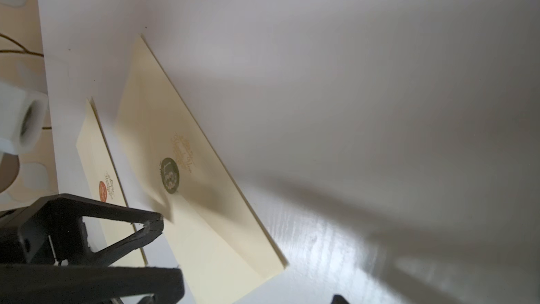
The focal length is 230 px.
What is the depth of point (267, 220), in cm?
14.0
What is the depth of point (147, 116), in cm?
21.2
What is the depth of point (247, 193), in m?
0.147
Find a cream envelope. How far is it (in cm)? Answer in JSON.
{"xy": [225, 254], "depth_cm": 16.9}
